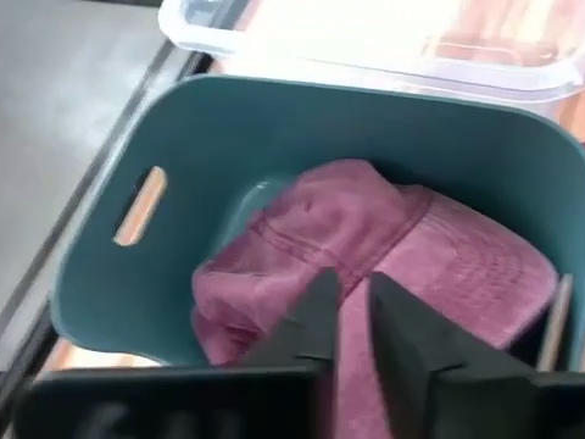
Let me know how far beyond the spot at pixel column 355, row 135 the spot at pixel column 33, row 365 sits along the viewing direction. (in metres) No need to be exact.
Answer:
Approximately 0.15m.
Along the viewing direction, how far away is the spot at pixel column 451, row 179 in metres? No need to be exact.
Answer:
Approximately 0.24m.
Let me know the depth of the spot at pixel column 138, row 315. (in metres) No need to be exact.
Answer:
Approximately 0.28m.
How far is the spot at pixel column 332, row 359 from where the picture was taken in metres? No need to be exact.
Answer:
Approximately 0.06m.
